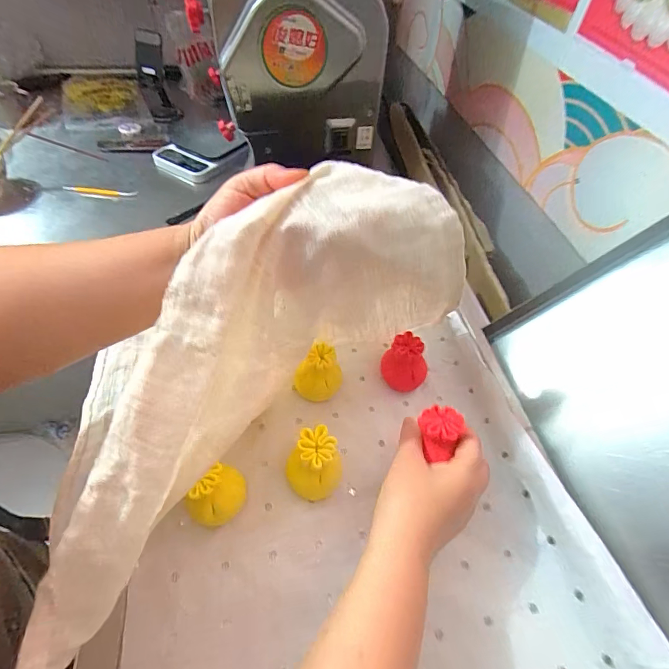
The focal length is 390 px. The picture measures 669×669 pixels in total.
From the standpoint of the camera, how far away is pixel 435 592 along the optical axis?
0.315 metres

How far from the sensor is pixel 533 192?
67.2 centimetres

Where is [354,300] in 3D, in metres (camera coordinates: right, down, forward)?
(0.018, -0.030, 0.350)

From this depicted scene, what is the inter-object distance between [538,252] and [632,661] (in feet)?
1.904

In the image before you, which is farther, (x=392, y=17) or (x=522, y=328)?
(x=392, y=17)

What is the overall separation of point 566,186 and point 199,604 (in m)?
0.710

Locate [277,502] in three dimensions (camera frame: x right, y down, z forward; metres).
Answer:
(-0.052, 0.155, 0.359)

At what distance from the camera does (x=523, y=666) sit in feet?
0.947

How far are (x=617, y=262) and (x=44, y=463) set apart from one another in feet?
5.096

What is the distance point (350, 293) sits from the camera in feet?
1.097

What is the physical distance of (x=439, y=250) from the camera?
288 millimetres

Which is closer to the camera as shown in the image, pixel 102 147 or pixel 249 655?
pixel 249 655

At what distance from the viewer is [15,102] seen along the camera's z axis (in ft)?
2.991

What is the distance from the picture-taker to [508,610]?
0.310 m

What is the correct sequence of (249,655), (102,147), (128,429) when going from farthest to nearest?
(102,147)
(249,655)
(128,429)

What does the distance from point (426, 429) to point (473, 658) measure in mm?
170

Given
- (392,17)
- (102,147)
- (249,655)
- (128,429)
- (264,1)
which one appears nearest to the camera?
(128,429)

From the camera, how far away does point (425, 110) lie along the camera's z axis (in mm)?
1019

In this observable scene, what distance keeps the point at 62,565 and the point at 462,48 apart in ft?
3.783

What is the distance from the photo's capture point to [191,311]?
0.242m

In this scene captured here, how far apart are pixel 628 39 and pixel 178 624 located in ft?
2.566

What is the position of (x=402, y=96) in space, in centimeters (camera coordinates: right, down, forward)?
(18.5, -64.5, 105.2)

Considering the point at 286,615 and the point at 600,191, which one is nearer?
the point at 286,615
